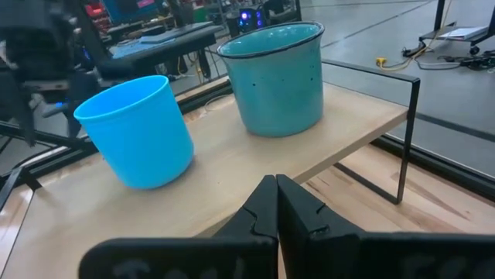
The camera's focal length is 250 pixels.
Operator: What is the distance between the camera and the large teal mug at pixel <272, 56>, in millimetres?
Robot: 217 millimetres.
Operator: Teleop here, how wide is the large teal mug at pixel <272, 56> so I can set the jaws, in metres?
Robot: 0.090 metres.
